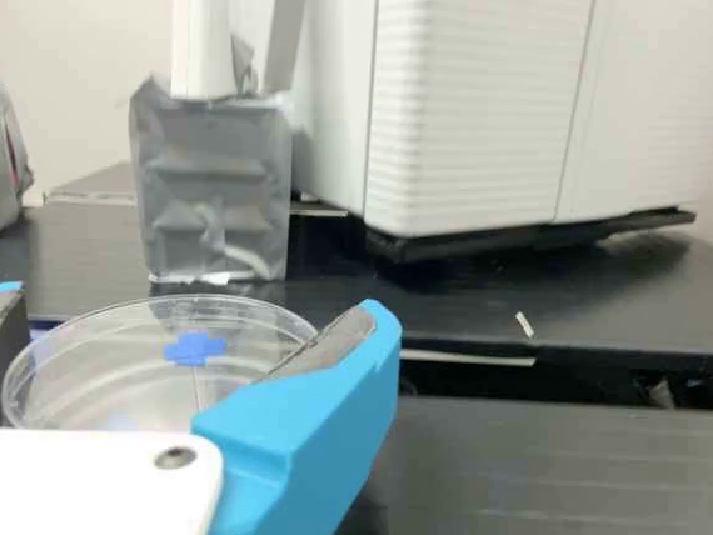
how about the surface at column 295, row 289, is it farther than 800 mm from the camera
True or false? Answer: False.
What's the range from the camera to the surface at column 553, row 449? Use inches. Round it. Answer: ~7 in.
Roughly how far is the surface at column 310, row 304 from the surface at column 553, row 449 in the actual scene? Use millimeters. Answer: ~169 mm.
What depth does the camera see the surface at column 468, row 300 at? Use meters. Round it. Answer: ~0.33 m.
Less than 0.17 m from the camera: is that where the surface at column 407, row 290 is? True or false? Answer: False.
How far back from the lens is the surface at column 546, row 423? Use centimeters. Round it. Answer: ~20 cm.
